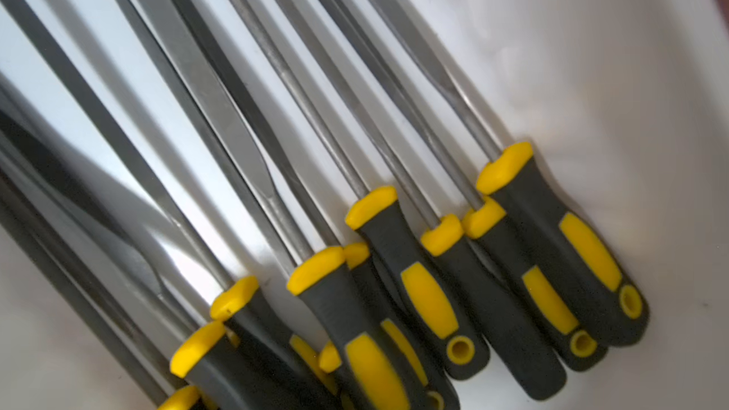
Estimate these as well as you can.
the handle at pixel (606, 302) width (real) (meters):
0.02
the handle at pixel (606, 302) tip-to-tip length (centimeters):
6
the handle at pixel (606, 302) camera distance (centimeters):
11
